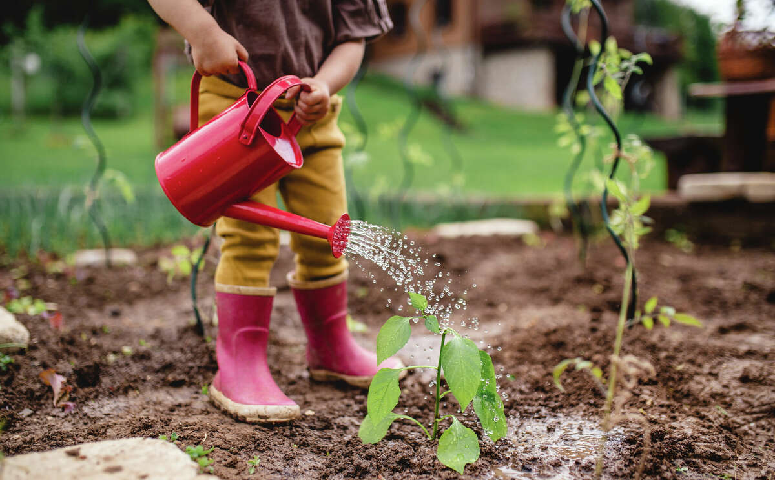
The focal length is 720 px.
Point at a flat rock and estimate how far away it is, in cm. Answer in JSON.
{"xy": [487, 228], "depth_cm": 235.9}
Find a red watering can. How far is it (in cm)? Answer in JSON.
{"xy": [239, 162], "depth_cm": 105.0}
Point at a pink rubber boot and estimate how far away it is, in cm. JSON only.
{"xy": [247, 357], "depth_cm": 117.5}
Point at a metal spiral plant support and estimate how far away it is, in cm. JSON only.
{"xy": [577, 131], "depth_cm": 166.2}
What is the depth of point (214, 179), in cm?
105.4
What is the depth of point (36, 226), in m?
1.95
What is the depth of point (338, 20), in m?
1.22
